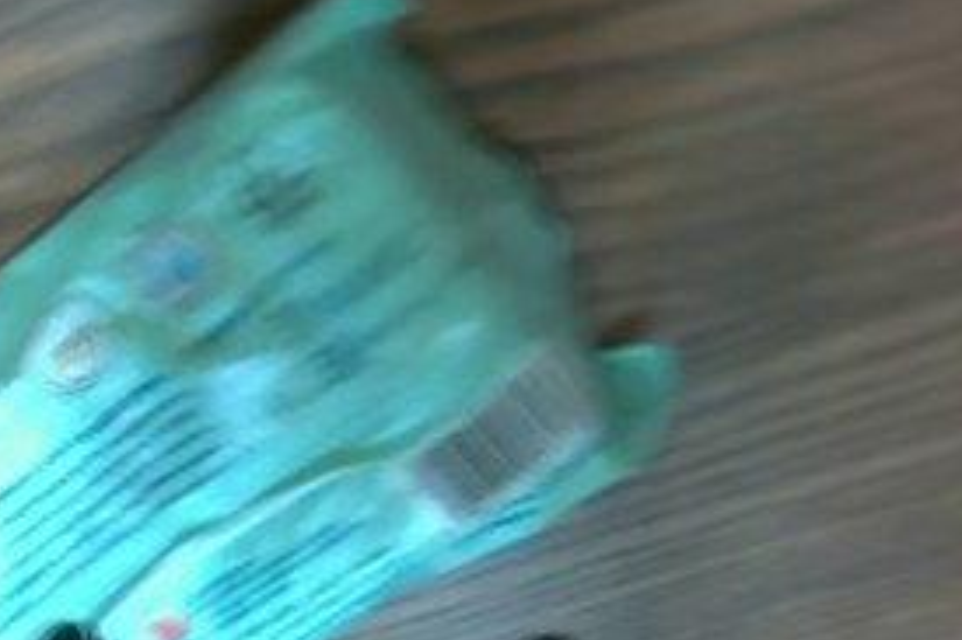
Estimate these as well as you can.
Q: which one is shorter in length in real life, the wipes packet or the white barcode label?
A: The white barcode label.
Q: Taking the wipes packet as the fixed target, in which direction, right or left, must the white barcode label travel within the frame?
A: Left.
